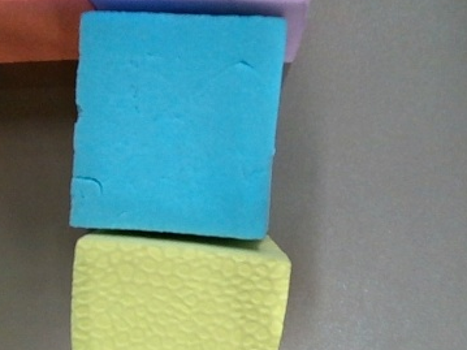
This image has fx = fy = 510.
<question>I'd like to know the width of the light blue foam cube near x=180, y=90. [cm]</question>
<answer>5.5</answer>
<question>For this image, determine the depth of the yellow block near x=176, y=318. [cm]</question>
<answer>13.3</answer>
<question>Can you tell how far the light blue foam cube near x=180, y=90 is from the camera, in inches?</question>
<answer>5.5</answer>
